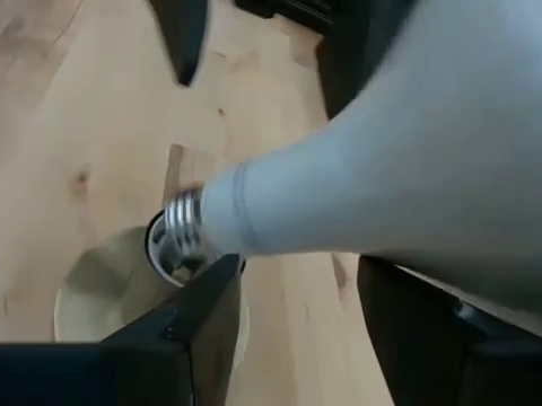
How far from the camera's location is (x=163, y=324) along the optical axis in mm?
64

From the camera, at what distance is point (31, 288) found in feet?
0.571

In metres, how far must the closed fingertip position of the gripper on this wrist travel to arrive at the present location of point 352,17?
0.111

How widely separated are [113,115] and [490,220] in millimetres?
264

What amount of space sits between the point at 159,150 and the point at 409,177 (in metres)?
0.227

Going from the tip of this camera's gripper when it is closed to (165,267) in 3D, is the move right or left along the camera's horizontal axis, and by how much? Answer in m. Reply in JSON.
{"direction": "left", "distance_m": 0.048}

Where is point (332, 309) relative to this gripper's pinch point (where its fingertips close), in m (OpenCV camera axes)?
(0.034, 0.055, 0.147)

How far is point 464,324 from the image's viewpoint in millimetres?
66

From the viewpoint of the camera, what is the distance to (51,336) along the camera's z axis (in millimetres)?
166

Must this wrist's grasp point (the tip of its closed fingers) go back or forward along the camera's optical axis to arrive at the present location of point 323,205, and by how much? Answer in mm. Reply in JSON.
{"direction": "back", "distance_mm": 20}

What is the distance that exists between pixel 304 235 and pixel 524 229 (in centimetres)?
4.9

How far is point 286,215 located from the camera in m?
0.096

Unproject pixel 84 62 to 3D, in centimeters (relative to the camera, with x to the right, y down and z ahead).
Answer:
(-14.8, -11.1, 28.6)

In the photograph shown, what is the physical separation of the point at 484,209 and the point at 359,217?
26 millimetres

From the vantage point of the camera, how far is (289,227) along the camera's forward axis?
97 mm

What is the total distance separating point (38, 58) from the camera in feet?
0.872

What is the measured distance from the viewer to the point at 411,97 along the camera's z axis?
0.071 metres

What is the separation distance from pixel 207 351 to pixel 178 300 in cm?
1.2

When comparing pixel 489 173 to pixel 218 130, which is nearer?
pixel 489 173

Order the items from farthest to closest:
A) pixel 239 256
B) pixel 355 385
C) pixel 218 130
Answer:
pixel 218 130
pixel 355 385
pixel 239 256

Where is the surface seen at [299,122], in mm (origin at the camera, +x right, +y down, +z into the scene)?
(30, -84, 386)

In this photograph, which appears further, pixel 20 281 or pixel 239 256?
pixel 20 281

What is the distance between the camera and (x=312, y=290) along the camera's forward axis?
257 mm

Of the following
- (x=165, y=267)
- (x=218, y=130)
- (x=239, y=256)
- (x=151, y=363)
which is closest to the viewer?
(x=151, y=363)

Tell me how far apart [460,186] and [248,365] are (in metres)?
0.171

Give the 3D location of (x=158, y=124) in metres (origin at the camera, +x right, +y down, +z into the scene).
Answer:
(-0.088, -0.061, 0.285)

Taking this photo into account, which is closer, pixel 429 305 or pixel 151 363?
pixel 151 363
